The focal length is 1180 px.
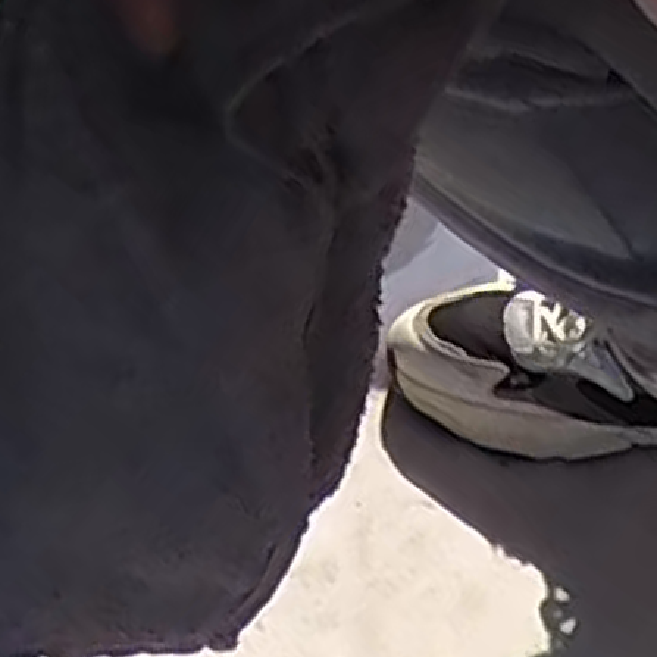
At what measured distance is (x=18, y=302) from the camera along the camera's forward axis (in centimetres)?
27.3

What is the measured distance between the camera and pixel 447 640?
1.860 feet

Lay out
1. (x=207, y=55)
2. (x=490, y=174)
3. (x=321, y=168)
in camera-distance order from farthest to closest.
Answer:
(x=490, y=174)
(x=321, y=168)
(x=207, y=55)

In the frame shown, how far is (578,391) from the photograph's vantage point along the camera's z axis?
609mm

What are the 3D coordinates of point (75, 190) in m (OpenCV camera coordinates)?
(-0.055, -0.030, 0.254)

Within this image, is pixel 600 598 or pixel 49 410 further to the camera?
pixel 600 598

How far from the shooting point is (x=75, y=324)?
10.67 inches

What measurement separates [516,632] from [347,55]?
38.1cm

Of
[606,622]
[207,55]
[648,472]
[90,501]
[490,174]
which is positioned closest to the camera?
[207,55]

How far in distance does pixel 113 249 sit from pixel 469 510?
1.285 ft

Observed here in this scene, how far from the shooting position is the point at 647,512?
0.640 metres

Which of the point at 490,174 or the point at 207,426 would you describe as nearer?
the point at 207,426

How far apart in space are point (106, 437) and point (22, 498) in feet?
0.125

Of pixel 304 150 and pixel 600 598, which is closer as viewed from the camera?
pixel 304 150

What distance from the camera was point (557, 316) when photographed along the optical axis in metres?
0.627

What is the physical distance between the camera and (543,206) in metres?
0.438

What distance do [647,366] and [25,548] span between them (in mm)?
354

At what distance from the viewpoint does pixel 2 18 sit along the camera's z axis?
0.874ft

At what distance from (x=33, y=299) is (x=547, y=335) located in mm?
397

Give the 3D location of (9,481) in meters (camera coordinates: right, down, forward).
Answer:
(-0.085, 0.041, 0.309)

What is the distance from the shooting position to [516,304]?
0.641 metres

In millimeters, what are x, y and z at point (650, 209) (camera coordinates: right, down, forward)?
(122, -45, 456)

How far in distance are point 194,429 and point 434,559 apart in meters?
0.335
